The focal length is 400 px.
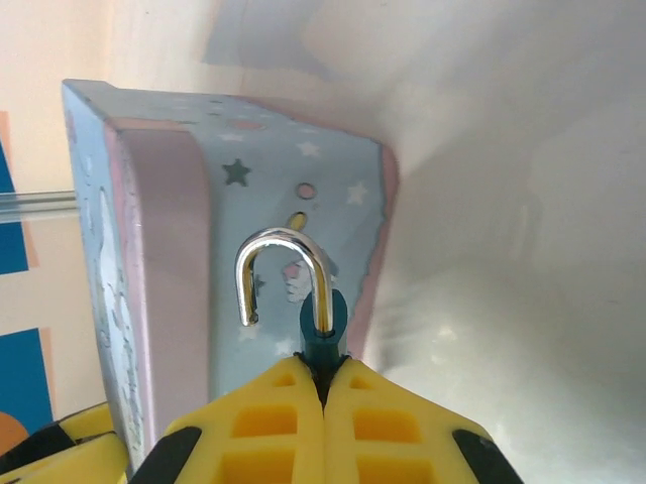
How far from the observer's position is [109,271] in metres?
0.12

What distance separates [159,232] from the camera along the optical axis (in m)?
0.08

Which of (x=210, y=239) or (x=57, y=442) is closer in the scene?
(x=210, y=239)

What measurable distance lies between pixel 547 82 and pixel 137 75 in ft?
1.25

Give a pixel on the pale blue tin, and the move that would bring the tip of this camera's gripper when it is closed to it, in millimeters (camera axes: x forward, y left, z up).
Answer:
(293, 202), offset (8, 8, 44)

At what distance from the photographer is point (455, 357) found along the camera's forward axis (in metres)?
0.11

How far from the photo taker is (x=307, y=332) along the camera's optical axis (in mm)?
88

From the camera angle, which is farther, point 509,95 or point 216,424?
point 509,95

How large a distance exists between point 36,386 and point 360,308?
0.76m

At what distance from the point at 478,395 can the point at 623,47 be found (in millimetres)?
85

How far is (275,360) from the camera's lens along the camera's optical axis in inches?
4.68

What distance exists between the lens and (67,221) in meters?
0.78

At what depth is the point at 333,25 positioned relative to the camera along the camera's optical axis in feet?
0.44

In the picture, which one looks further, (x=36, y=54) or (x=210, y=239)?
(x=36, y=54)

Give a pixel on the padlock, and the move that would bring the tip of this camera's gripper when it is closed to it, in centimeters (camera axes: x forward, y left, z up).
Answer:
(323, 338), offset (-0.7, 0.1, 1.3)

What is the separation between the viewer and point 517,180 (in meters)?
0.09

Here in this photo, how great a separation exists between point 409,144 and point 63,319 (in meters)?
0.80

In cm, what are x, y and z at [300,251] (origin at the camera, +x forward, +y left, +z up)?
(8.4, 0.4, -0.2)

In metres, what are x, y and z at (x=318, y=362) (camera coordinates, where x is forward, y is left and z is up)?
(0.087, 0.000, -0.027)
